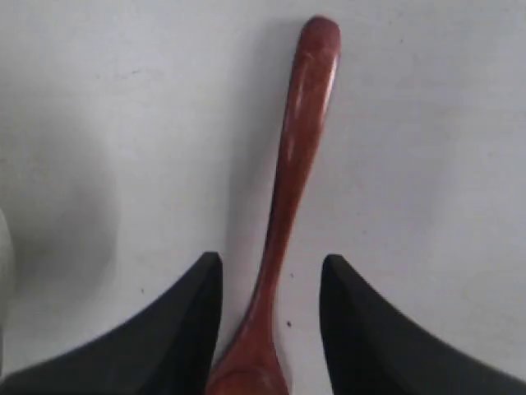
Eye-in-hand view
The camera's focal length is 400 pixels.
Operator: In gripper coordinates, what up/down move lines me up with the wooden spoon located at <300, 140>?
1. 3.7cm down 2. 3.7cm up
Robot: 2
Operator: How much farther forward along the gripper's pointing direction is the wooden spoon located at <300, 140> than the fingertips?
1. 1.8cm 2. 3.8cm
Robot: 2
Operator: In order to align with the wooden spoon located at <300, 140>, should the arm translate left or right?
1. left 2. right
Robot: 2
